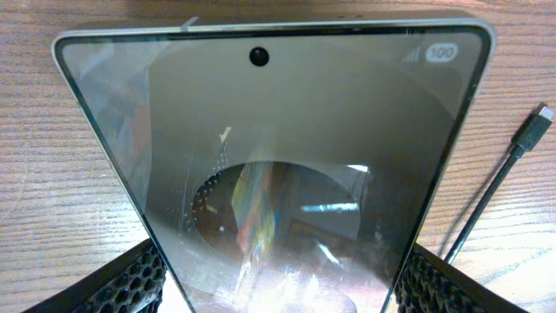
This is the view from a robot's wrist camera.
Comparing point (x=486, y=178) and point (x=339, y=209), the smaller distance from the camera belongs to point (x=339, y=209).
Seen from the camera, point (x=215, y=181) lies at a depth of 8.1 centimeters.
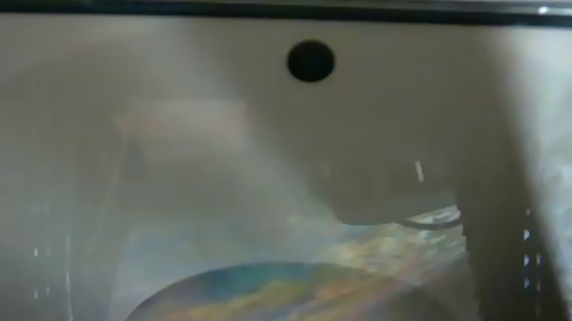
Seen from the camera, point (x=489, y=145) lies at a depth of 5.2 centimeters.
